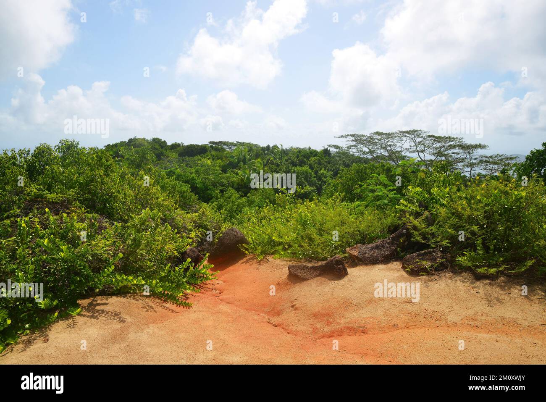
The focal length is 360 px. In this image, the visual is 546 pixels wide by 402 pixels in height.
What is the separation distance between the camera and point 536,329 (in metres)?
4.50

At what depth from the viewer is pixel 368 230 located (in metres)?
8.47

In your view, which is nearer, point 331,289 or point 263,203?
point 331,289

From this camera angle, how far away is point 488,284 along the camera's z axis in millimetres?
5648

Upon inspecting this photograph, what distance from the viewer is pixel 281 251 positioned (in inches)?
357

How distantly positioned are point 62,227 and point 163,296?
5.87 ft

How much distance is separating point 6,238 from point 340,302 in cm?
496

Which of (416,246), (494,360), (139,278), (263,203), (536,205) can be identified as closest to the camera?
(494,360)

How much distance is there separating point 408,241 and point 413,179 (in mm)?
5724

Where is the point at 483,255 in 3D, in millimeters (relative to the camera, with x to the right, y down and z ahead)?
(3549, 922, 6070)

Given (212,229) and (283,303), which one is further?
(212,229)

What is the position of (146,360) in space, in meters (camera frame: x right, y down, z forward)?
(-1.26, 1.59, 3.58)

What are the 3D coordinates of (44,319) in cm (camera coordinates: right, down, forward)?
(-265, 137, 418)

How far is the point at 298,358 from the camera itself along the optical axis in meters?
3.88

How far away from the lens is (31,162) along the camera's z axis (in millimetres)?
7625

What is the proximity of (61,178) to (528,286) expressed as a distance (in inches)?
337

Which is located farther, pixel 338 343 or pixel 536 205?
pixel 536 205

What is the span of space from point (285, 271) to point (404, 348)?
4.05 metres

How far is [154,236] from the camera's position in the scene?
6.27m

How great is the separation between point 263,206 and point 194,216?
7928 mm

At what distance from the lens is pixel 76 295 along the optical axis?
15.6 ft

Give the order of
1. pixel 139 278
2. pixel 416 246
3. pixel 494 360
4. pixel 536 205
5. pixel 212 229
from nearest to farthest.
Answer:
pixel 494 360 < pixel 139 278 < pixel 536 205 < pixel 416 246 < pixel 212 229

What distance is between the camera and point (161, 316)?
4812mm
